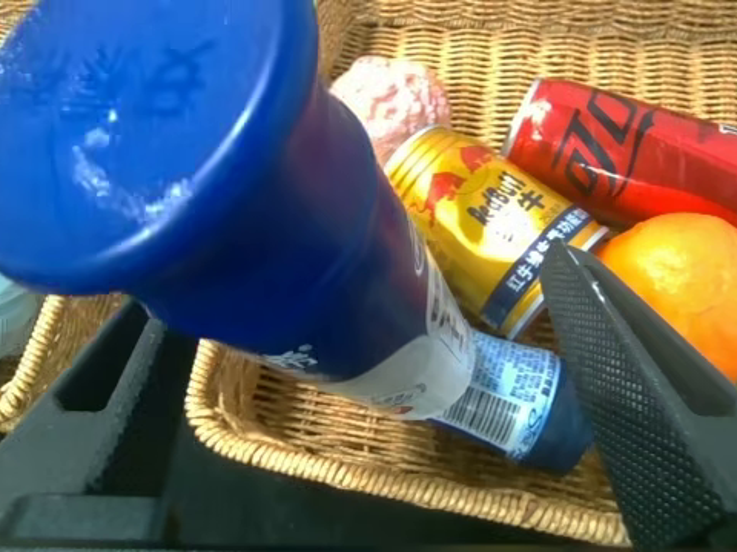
Tell me how far it is between the spot at pixel 82,312 and the spot at pixel 687,29.
A) 0.384 meters B) 0.623 meters
Answer: A)
How far is the spot at pixel 82,312 from me, looking through this camera?
A) 0.350 meters B) 0.232 meters
Answer: B)
From where this photo was taken, how far away is the spot at pixel 687,29?
A) 0.317 meters B) 0.464 meters
Answer: A)
